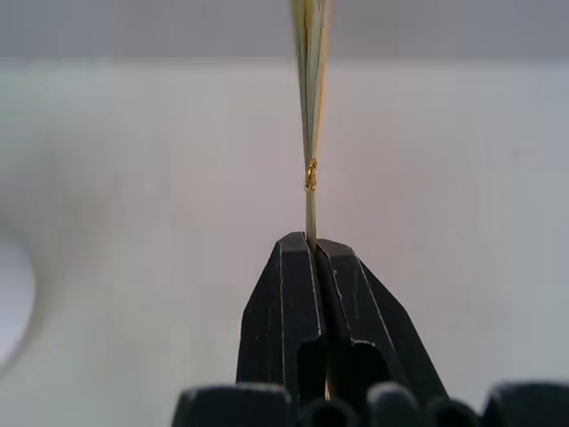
how far is it the point at (340, 301) to the point at (39, 309)
Report lengths in inches. Just the number.

5.8

Distance of the point at (248, 331) relative to the point at (261, 333) in inches? Just the number.

0.1

Give the depth of the point at (339, 277) relative to the camera. Report lengths in inches. Just the number.

2.8

Report the depth value at the point at (248, 331). Report lengths in inches. Just the number.

2.5

Which sits further from the lens, the point at (340, 301) or the point at (37, 342)?

point at (37, 342)

For this photo, is the point at (333, 333) or the point at (39, 309) closer to the camera?

point at (333, 333)

